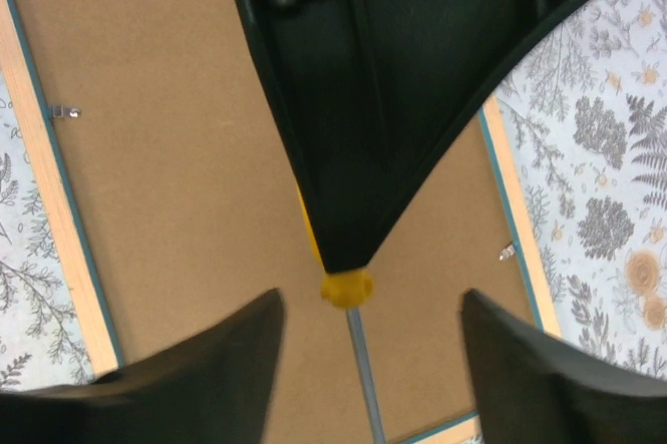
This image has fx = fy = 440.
**How far must the end effector move forward until its tips are level with the floral cloth @ <13, 298>?**
0.07 m.

**How far must the end effector move forward until its tips are level with the small metal clip @ <60, 112>?**
0.17 m.

**Camera view: the floral cloth @ <13, 298> left or right of the gripper?**
The answer is left.

**Relative to my fingertips, how far to the side is the small metal clip @ <60, 112>?**
Probably 0.21 m to the left.

**what is distance of the yellow-handled screwdriver @ <346, 286> to the camera**
That's 0.14 m.

